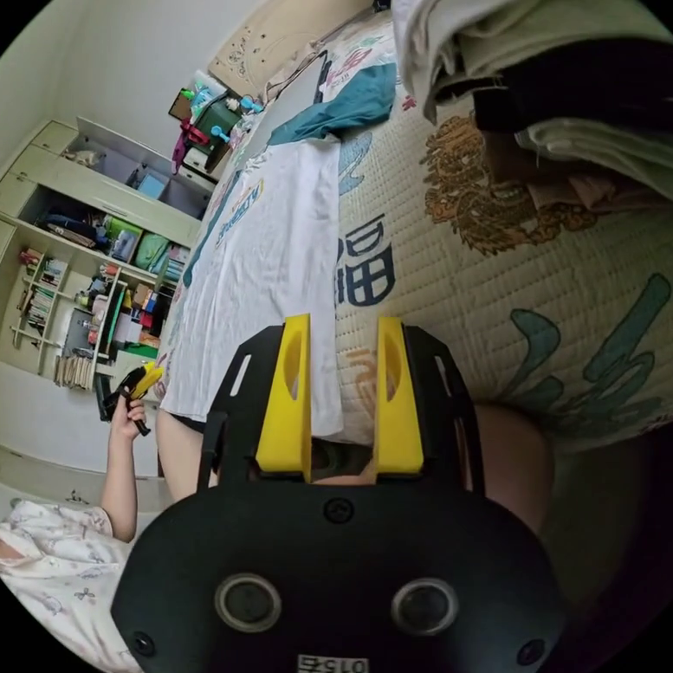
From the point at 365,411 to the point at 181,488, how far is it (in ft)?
1.836

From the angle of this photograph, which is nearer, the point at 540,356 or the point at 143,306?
the point at 540,356

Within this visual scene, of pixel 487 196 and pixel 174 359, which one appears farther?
pixel 174 359

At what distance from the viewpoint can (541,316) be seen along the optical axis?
12.4 cm

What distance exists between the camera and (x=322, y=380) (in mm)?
226

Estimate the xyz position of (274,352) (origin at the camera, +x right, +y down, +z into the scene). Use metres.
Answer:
(-0.025, 0.007, 0.094)

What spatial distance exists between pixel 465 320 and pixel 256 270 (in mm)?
298

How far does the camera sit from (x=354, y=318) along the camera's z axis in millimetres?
220

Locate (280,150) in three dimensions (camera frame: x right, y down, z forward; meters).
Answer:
(-0.131, -0.423, 0.452)

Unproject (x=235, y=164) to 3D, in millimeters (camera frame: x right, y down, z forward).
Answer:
(-521, -868, 994)

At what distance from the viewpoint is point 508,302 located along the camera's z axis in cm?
13.8

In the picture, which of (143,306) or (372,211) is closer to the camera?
(372,211)

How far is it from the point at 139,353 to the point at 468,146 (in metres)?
3.072

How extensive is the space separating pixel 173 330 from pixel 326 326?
0.832 meters

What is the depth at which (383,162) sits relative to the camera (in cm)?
24.3

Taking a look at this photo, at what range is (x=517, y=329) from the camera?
135 mm

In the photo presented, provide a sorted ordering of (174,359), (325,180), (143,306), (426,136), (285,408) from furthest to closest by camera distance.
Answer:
(143,306)
(174,359)
(325,180)
(426,136)
(285,408)

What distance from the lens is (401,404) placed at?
0.076 meters

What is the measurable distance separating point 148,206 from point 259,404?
346.2 cm

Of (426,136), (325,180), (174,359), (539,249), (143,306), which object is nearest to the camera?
(539,249)

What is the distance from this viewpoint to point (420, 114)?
0.216 metres

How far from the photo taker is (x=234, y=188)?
636mm

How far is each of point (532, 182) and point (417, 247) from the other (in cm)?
10.7
